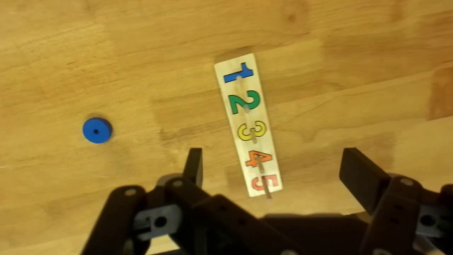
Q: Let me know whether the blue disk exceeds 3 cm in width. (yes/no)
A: yes
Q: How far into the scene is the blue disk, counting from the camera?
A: 37.7 cm
